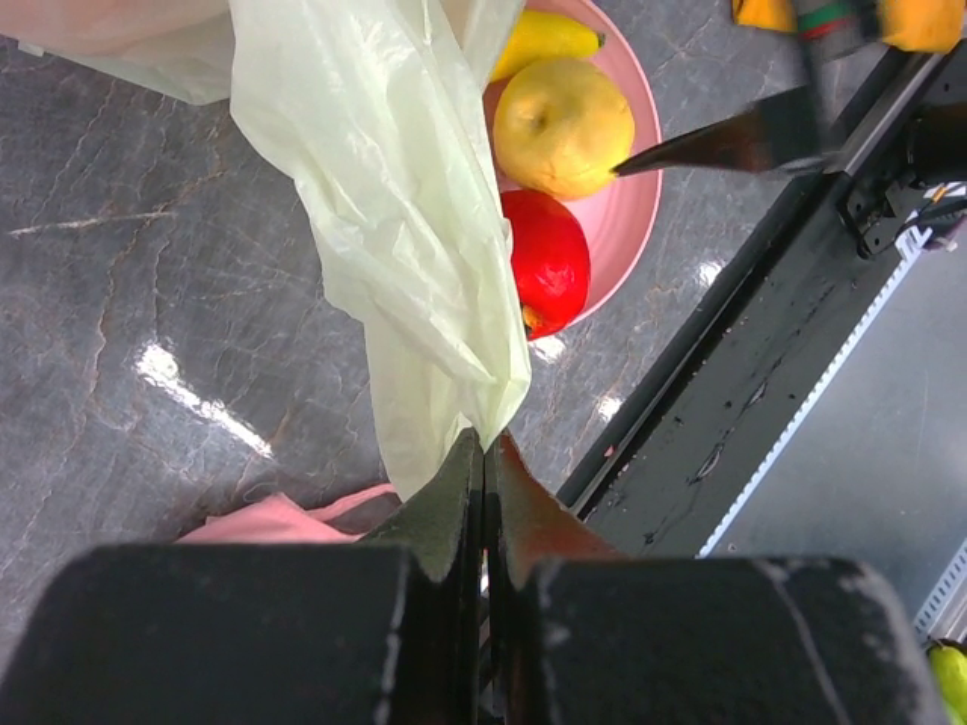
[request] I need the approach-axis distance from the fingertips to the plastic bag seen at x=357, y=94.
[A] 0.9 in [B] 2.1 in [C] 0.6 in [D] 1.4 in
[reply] B
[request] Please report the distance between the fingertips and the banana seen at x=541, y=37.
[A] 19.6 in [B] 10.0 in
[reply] B
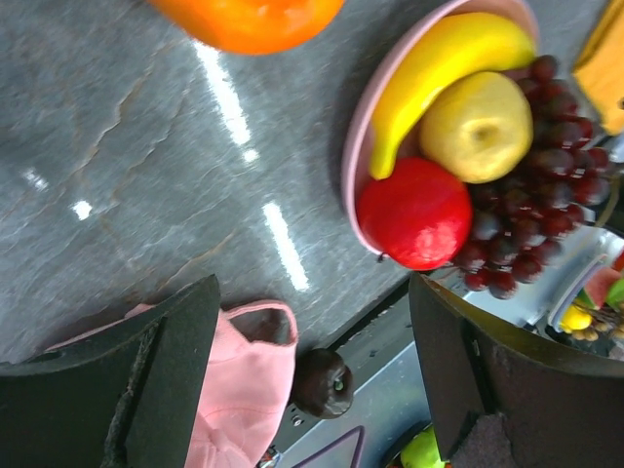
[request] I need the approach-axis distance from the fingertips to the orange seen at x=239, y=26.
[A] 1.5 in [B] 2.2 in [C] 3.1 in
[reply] B
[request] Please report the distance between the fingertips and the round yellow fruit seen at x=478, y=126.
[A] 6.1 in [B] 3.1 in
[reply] A
